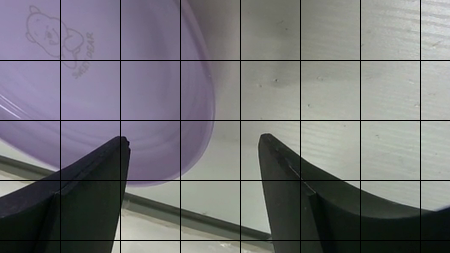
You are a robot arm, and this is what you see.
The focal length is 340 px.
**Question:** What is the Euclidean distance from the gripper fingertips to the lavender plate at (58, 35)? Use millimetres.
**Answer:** Approximately 99 millimetres

